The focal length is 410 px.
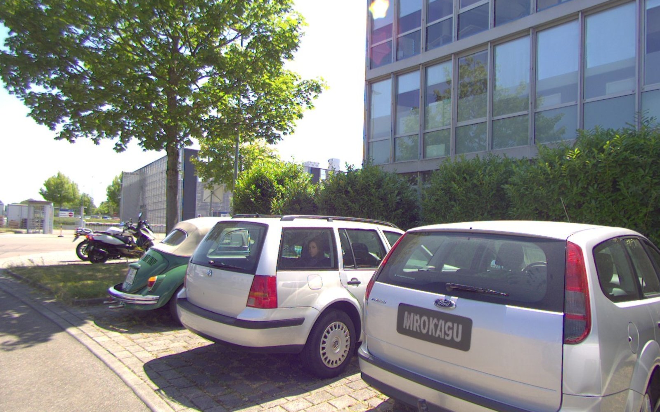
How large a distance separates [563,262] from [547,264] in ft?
0.26

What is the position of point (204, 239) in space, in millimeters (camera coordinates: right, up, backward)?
(-1351, -352, -4344)

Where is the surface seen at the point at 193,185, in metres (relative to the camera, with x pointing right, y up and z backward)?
(-15.07, 2.11, -44.49)

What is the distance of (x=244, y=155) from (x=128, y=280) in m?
16.3

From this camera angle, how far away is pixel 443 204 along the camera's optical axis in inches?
375

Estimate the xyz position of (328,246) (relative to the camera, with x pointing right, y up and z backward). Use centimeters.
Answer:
(-2, -39, -402)

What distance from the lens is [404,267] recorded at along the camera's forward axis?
9.49 ft

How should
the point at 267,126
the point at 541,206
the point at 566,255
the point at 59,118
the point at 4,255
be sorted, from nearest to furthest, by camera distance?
the point at 566,255
the point at 541,206
the point at 59,118
the point at 267,126
the point at 4,255

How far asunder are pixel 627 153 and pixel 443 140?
24.2 ft

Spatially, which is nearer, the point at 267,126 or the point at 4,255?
the point at 267,126

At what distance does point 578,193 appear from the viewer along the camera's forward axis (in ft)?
24.0

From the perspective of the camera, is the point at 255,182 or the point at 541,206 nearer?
the point at 541,206

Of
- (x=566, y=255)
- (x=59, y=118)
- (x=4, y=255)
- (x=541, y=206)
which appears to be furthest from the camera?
(x=4, y=255)

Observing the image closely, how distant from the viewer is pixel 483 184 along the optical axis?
353 inches

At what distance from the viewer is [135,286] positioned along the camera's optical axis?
5350 mm

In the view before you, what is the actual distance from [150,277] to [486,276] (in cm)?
427

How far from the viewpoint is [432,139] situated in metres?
14.1

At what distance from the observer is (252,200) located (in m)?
13.6

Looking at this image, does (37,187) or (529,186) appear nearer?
(529,186)

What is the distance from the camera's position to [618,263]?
9.25 ft

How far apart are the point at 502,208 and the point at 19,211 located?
50.9 meters

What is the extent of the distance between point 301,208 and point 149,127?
4770mm

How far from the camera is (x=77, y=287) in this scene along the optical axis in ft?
21.5
